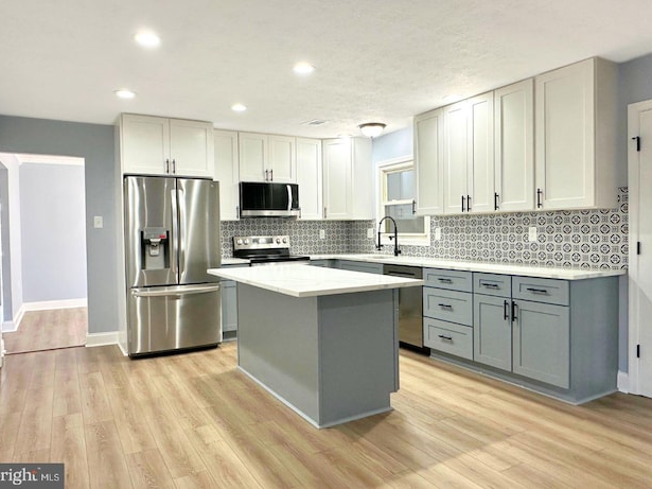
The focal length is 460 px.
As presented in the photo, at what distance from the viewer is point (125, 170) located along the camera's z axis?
449cm

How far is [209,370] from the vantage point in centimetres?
402

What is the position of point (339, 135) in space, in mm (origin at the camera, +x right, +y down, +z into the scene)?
(174, -1375, 5747)

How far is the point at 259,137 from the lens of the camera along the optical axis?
547 cm

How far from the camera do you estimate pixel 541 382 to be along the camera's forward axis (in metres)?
3.29

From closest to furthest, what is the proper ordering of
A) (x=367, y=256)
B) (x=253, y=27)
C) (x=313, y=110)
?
1. (x=253, y=27)
2. (x=313, y=110)
3. (x=367, y=256)

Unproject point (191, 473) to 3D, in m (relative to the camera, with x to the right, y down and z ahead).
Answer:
(-0.67, 1.14, 2.27)

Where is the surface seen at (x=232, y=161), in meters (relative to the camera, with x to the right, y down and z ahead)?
(-1.08, -0.96, 5.30)

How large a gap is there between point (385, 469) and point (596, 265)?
2.31 meters

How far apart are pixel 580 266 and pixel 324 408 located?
7.44ft

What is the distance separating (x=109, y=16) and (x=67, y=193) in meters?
6.15

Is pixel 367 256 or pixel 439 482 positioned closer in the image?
pixel 439 482

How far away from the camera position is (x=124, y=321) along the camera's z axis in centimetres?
464

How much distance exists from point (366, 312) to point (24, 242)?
6.84 meters

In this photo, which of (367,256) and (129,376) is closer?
(129,376)

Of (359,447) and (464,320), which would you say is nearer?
(359,447)

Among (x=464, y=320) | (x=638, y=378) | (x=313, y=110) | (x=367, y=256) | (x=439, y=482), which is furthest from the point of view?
(x=367, y=256)

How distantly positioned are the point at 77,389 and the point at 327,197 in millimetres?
3505

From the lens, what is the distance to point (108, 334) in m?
5.03

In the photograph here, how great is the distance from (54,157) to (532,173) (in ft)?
15.3

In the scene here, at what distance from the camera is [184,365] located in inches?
166

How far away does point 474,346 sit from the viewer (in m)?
3.74

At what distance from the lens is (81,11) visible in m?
2.39
